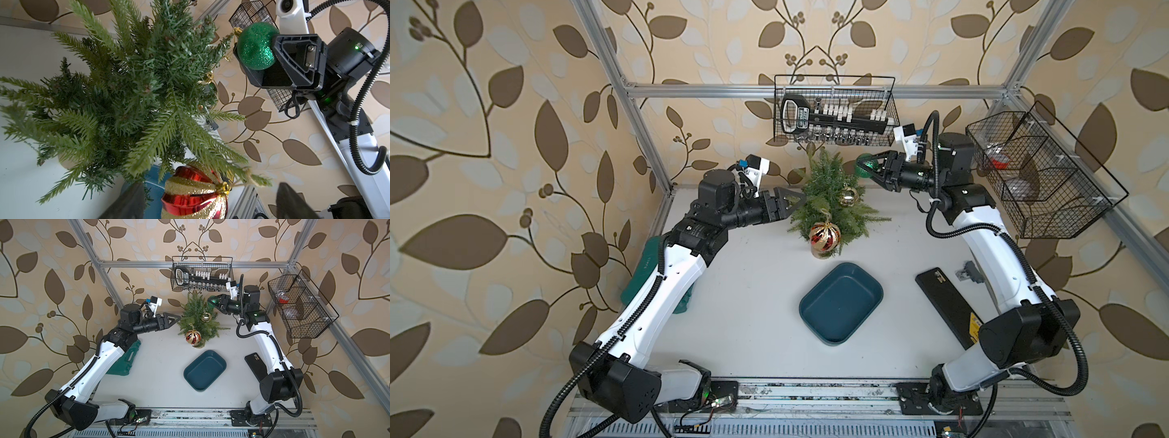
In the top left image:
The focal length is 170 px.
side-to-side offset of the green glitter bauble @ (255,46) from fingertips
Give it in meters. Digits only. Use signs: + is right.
+0.059
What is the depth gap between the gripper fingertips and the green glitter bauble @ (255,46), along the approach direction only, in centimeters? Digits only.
16.6
